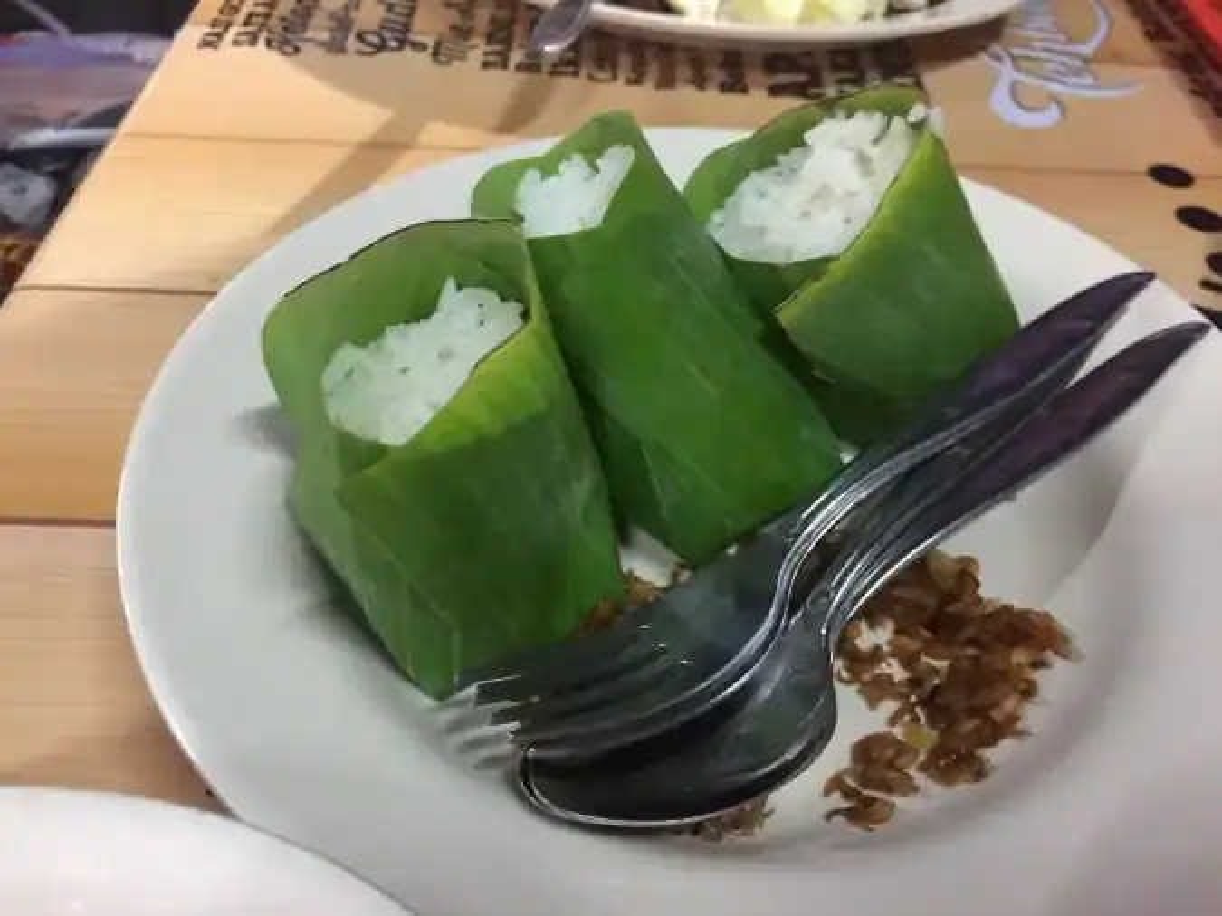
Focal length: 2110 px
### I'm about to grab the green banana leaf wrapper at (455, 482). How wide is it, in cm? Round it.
7

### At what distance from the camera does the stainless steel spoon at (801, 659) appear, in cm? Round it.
46

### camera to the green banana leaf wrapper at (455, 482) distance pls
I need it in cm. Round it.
45

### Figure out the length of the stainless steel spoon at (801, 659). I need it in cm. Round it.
17

